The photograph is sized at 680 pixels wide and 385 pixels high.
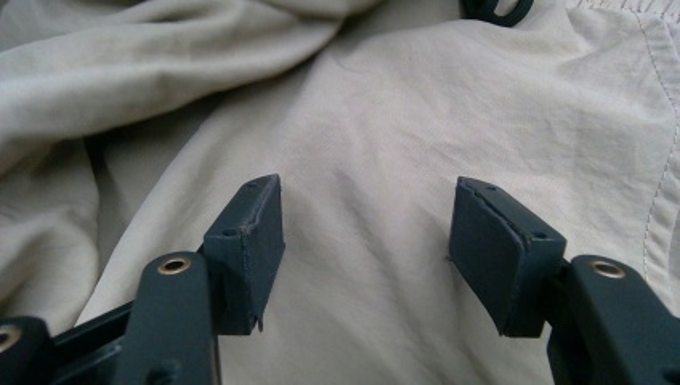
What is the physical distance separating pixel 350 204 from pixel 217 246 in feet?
0.176

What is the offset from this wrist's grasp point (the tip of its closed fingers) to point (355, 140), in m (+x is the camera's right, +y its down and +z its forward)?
(-0.003, -0.026, 0.016)

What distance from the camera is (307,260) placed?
0.110 metres

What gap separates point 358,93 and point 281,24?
0.192 ft

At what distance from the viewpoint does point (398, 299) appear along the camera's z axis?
0.328 feet

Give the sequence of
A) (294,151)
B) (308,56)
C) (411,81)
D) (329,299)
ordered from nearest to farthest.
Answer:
(329,299) → (294,151) → (411,81) → (308,56)

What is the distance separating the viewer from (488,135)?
12.9cm

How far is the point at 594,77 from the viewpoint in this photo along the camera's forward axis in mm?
146

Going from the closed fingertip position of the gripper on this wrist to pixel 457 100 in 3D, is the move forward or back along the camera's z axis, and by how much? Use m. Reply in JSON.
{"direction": "forward", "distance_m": 0.027}

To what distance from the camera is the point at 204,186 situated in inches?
4.63

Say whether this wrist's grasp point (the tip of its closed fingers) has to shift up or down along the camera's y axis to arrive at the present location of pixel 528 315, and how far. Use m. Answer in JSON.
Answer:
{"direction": "down", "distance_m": 0.018}

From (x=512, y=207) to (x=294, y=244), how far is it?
0.065 m

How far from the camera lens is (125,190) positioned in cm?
13.5

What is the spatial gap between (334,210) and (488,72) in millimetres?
89

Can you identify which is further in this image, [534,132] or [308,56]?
[308,56]

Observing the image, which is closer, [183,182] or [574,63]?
[183,182]

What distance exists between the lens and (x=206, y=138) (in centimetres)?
12.6

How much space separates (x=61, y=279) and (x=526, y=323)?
12.9cm

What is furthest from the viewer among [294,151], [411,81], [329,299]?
[411,81]

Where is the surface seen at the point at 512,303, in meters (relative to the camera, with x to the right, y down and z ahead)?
(0.035, 0.022, 0.069)

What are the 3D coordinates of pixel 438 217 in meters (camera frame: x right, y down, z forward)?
(0.032, 0.008, 0.111)

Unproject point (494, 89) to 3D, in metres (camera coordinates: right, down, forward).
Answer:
(0.062, -0.041, 0.138)

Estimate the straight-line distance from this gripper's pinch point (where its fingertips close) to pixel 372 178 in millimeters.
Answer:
12

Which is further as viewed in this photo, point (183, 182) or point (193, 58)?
point (193, 58)

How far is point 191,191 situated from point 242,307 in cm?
5.8

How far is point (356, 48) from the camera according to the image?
161 mm

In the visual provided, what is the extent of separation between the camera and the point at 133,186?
0.446 ft
